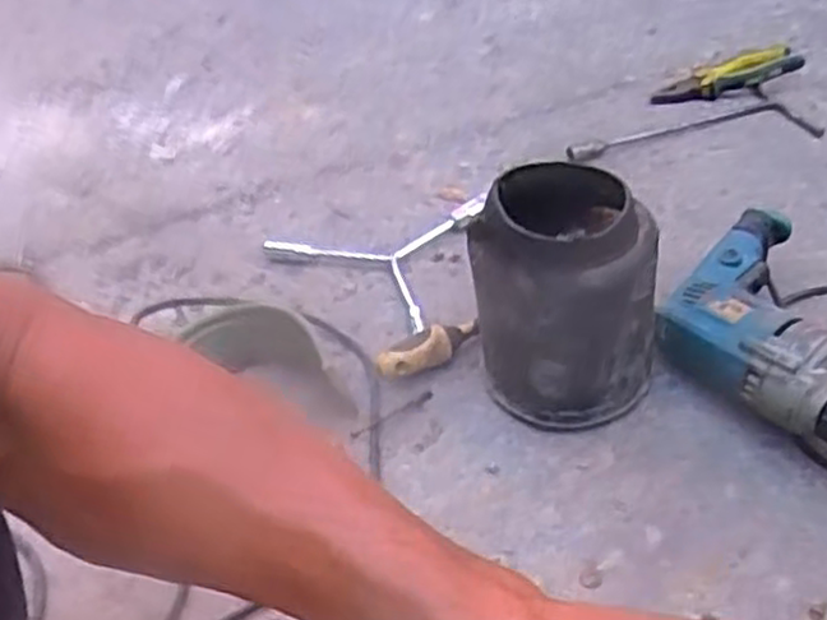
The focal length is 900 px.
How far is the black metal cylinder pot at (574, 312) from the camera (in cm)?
71.2
